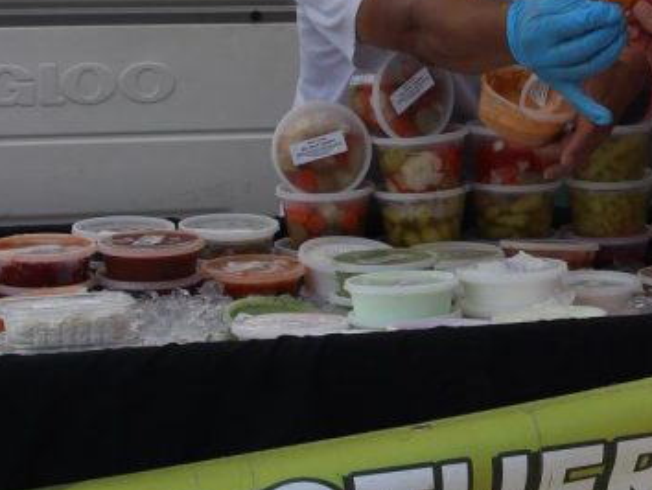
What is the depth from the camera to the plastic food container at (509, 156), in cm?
360.7
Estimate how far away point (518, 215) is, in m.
3.627
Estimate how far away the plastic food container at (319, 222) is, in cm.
360.0
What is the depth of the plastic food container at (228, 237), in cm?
363.1
